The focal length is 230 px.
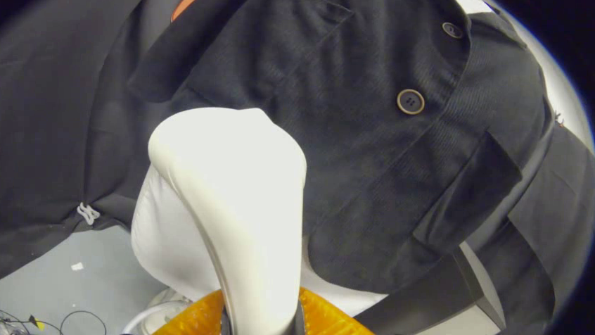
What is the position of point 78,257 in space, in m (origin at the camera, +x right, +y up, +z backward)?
(-0.984, -0.420, -0.601)

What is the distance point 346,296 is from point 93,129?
1017 millimetres

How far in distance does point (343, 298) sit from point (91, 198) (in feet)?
3.978

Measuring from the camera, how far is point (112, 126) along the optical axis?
67.4 cm

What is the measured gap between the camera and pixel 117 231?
0.912 metres

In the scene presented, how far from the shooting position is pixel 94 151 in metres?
0.687

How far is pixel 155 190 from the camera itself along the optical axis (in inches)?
6.89

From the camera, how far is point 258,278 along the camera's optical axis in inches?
3.63

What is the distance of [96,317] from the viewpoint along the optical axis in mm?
434

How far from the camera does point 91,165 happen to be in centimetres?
71.1

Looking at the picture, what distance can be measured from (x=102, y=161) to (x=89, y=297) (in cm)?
68.4

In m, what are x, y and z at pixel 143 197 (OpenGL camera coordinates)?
(-0.143, -0.027, -0.179)

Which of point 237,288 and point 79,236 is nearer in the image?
point 237,288

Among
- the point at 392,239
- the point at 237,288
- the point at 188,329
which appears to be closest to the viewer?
the point at 188,329

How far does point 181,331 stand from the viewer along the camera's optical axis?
0.209 feet

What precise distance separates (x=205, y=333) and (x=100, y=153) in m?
1.021

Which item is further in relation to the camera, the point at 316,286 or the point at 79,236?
the point at 79,236

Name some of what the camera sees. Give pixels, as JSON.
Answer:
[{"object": "big dark corduroy jacket", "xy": [373, 152]}, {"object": "white plastic garment steamer", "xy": [233, 222]}]
